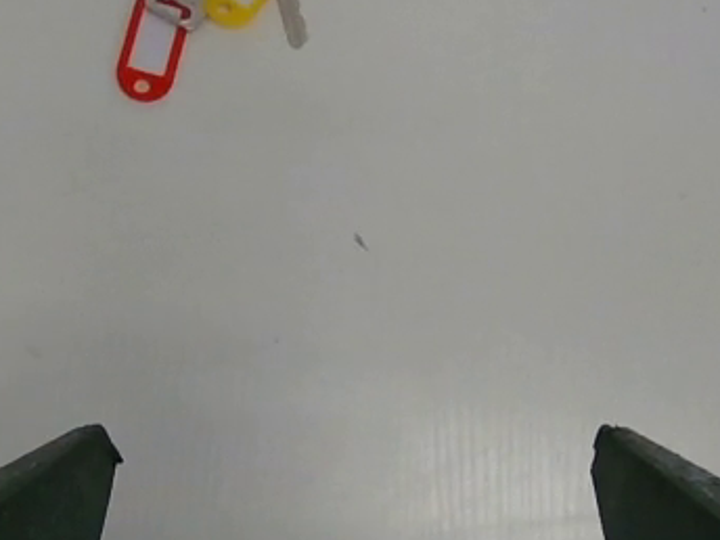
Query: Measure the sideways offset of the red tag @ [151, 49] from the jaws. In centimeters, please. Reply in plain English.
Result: The horizontal offset in the image from the tool tip to the red tag @ [151, 49] is 8.1 centimeters left.
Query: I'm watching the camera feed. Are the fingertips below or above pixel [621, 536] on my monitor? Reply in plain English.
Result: The fingertips appear above pixel [621, 536] in the photo.
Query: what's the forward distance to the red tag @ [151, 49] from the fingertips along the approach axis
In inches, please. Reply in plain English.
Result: The approach depth from the fingertips to the red tag @ [151, 49] is about 8.5 inches.
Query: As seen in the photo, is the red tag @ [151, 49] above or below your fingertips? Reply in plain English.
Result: The red tag @ [151, 49] appears above the fingertips in the photo.
